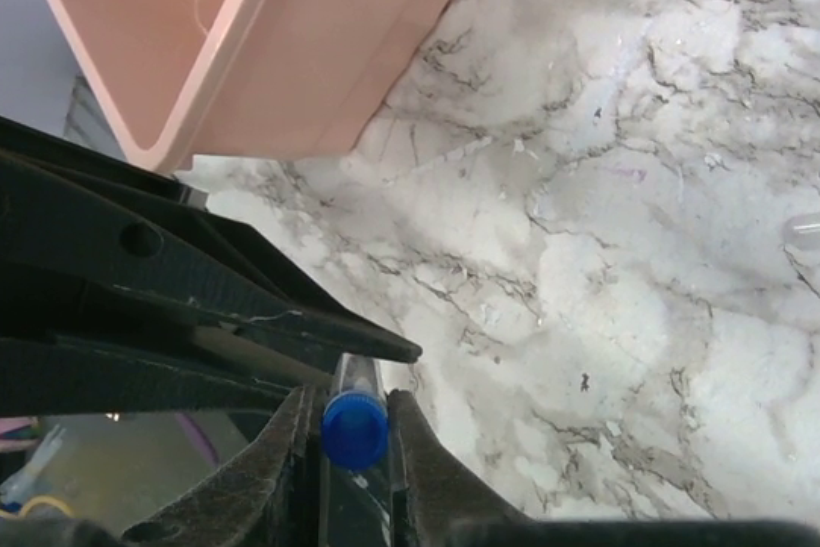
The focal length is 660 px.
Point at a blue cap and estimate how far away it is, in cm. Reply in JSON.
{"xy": [353, 421], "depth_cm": 12.1}
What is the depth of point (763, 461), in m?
0.28
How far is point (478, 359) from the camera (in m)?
0.38
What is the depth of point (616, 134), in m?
0.32
